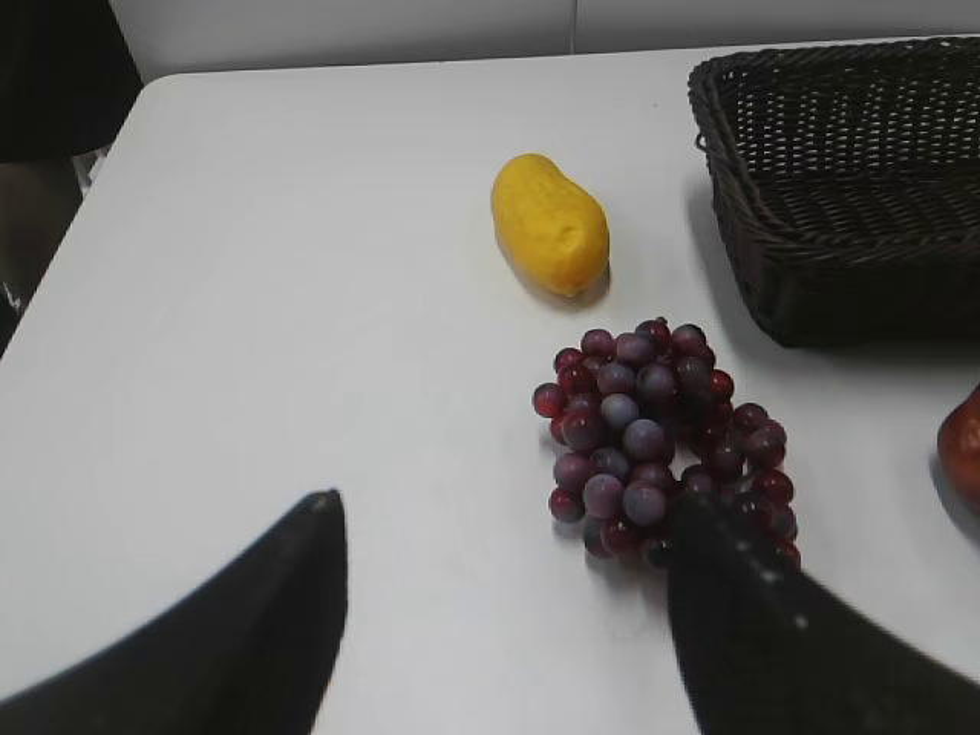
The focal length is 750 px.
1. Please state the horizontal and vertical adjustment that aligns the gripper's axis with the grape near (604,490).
1.8 in to the right, 4.0 in down
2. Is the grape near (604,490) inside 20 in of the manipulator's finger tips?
yes
